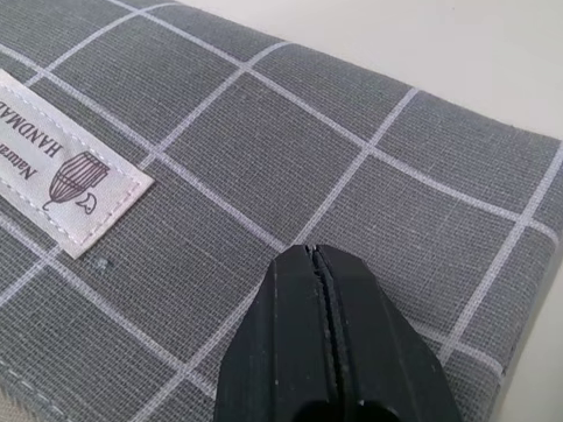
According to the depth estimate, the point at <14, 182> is 10.8 cm from the camera.
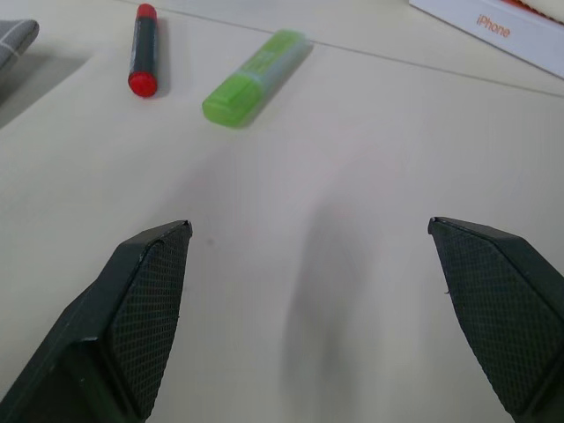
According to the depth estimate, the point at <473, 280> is 8.0 cm from the camera.
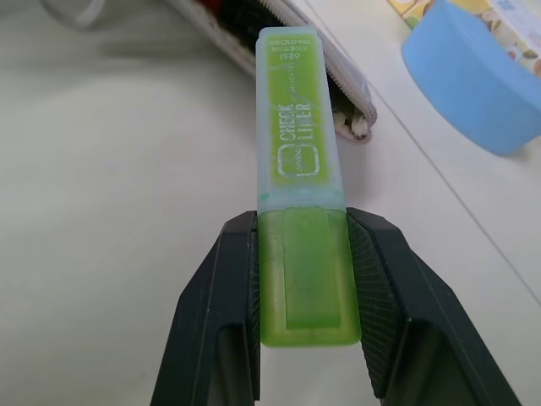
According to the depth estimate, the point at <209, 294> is 6.2 cm from the camera.
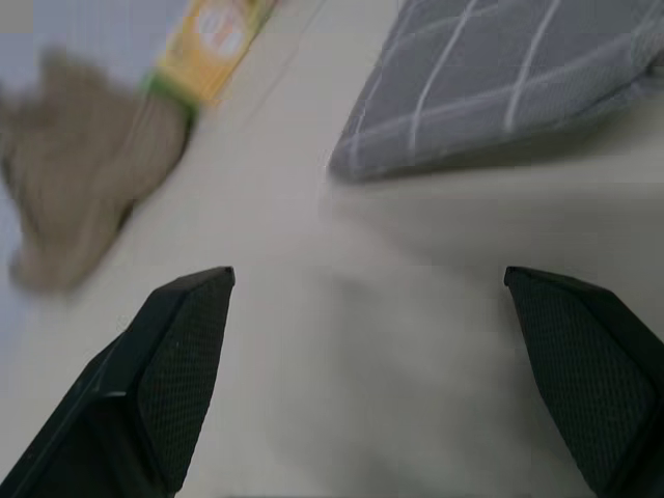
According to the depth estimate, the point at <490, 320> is 9.9 cm from the camera.
